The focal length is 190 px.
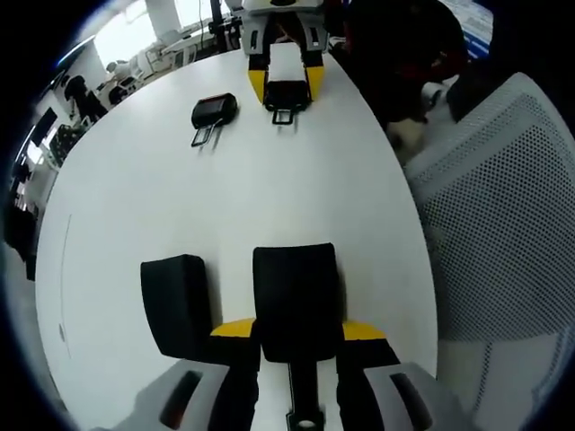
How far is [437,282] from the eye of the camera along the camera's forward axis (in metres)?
0.147

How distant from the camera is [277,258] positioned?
0.351 ft

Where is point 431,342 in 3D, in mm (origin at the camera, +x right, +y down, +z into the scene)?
(116, 97, 110)

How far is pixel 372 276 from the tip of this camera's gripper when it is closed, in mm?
61

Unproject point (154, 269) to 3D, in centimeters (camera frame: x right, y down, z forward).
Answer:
(-10.0, 2.9, 10.5)

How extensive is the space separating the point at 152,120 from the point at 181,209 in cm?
22.3

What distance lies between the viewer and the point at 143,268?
105 millimetres

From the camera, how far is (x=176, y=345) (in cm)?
9.4

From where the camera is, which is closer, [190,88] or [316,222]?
[316,222]

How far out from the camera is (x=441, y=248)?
0.465 ft

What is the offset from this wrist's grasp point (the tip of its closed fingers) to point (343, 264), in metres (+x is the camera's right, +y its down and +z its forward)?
(0.032, -0.032, 0.020)

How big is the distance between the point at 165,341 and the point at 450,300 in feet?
0.798

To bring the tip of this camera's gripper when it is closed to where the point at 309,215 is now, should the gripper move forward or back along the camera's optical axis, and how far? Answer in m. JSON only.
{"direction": "forward", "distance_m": 0.033}

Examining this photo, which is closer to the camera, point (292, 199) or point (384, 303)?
point (384, 303)

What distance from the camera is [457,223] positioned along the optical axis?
0.412ft

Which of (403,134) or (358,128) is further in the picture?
(403,134)

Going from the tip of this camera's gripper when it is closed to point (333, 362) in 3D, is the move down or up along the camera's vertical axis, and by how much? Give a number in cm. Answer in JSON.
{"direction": "down", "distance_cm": 3.8}

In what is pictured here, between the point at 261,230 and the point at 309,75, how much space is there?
0.187 meters

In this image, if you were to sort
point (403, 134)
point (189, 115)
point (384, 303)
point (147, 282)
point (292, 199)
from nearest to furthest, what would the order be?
point (147, 282) → point (384, 303) → point (292, 199) → point (189, 115) → point (403, 134)

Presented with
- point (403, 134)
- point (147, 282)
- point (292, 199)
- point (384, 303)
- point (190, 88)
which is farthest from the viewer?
point (403, 134)

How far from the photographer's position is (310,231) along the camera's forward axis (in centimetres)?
14.5

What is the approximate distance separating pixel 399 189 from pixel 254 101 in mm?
206

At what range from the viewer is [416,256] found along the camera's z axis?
0.136 meters

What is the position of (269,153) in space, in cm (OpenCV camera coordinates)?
(-2.6, -7.2, 17.1)

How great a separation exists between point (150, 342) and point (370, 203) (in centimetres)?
23.7

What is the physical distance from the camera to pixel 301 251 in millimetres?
108

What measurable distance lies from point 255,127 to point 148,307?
0.200 m
